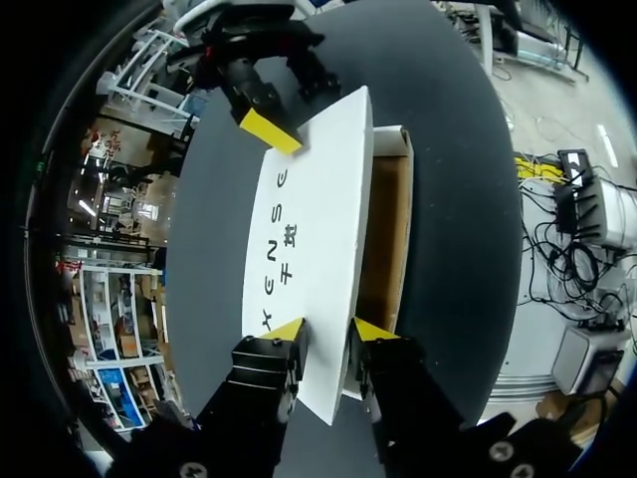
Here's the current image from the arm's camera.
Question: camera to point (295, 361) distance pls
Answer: Approx. 3.1 in.

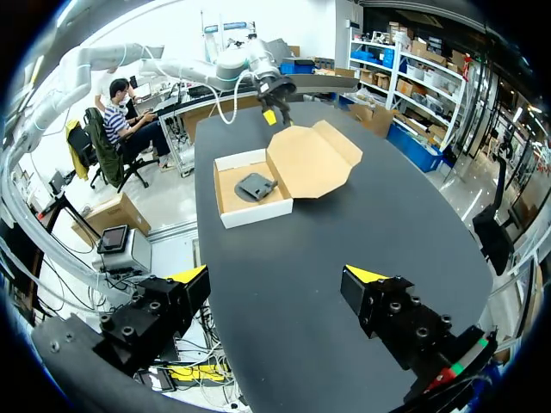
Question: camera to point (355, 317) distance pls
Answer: Approx. 9.1 in.

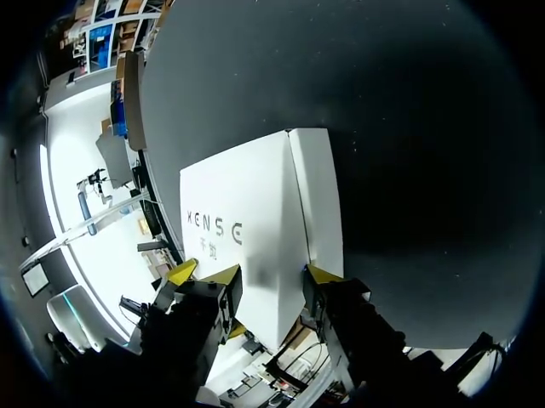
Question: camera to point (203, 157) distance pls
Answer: Approx. 9.4 in.

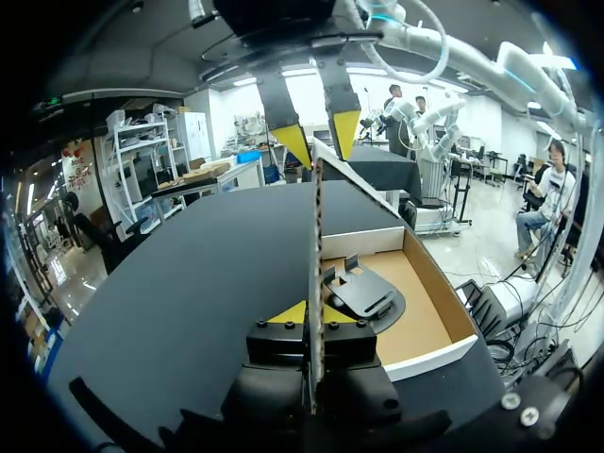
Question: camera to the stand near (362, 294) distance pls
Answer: Approx. 7.7 in.

